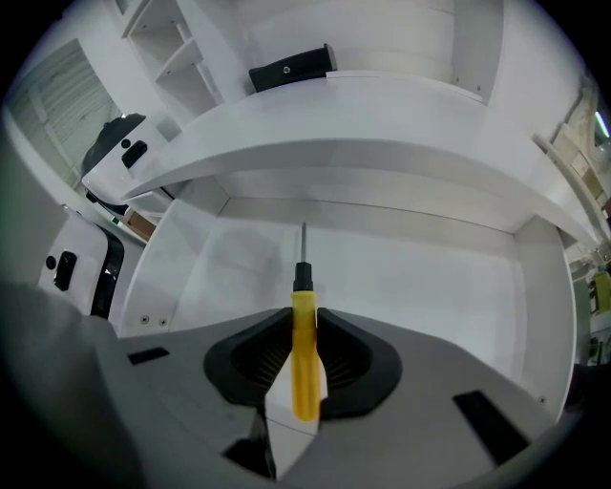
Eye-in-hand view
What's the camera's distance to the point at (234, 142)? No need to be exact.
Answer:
The camera is 3 inches from the point at (234, 142).
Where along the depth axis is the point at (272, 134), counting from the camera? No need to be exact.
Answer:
It's about 3 inches away.
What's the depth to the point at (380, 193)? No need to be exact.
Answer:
Maybe 6 inches.
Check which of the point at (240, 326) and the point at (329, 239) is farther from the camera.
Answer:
That's the point at (329, 239).
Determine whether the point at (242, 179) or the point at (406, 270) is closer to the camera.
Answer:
The point at (406, 270) is closest.
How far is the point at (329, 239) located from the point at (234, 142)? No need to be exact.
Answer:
Just about 5 inches.
